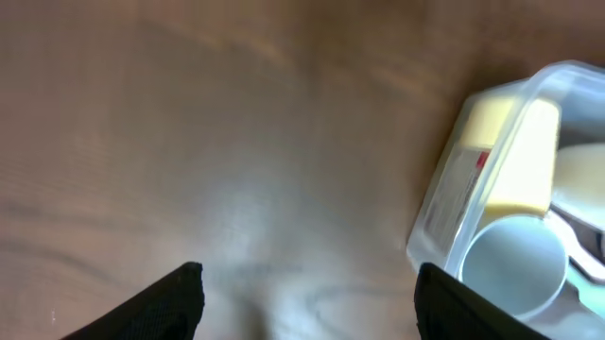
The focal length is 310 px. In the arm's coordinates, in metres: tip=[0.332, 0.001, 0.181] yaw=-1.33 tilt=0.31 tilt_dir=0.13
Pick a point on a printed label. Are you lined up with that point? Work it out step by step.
Printed label: pixel (465, 164)
Where the gripper would land: (297, 176)
Error right in the picture ≈ 0.125 m
Error up in the picture ≈ 0.019 m
Picture right, in the arm's axes = (cos(yaw), sin(yaw)) = (cos(-1.33), sin(-1.33)) = (0.238, -0.971)
Picture up, in the arm's axes = (-sin(yaw), cos(yaw)) = (0.971, 0.238)
Move = error right × picture right + error up × picture up = 0.125 × (0.238, -0.971) + 0.019 × (0.971, 0.238) = (0.048, -0.117) m
Goal = tip + move = (0.332, 0.001) + (0.048, -0.117) = (0.380, -0.116) m
Length of the move = √(0.048² + (-0.117)²) = 0.126 m
Lined up (within 0.02 m)? 0.126 ≥ 0.02, so no
